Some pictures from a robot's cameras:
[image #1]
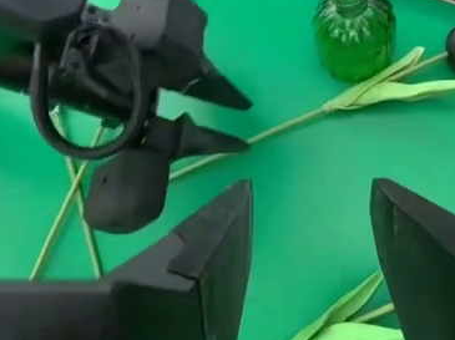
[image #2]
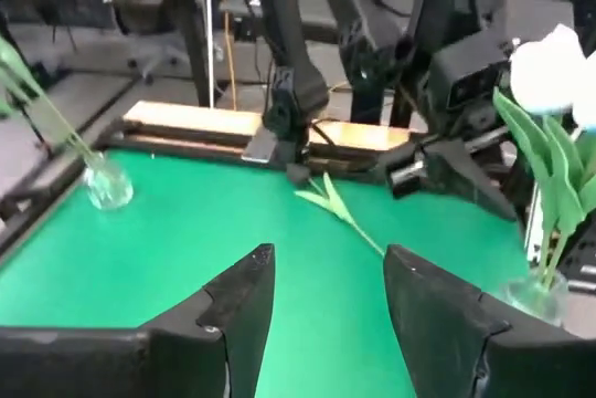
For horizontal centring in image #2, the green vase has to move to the left.
